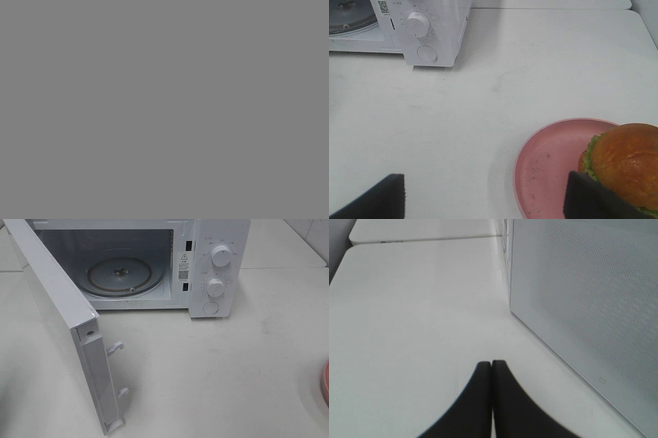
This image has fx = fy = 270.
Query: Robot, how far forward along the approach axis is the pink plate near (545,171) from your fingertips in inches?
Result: 9.1
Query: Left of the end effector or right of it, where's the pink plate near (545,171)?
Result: right
